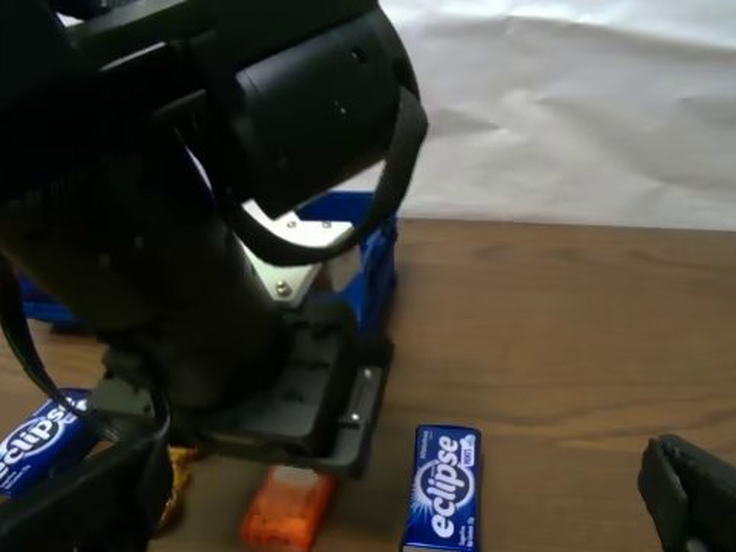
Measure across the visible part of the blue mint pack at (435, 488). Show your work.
Physical size ≈ 3.5 cm
Edge pixels: (411, 488), (478, 489)
Apparent size = √((478 − 411)² + (489 − 488)²) = 67 px
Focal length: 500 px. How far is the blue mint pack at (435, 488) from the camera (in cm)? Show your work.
Depth = focal length × physical size / apparent size = 500 × 3.5 / 67 = 26.1 cm
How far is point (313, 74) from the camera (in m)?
0.14
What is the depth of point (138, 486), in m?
0.09
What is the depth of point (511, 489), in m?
0.29
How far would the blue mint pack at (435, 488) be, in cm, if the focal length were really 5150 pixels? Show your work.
Depth = focal length × physical size / apparent size = 5150 × 3.5 / 67 = 269.0 cm
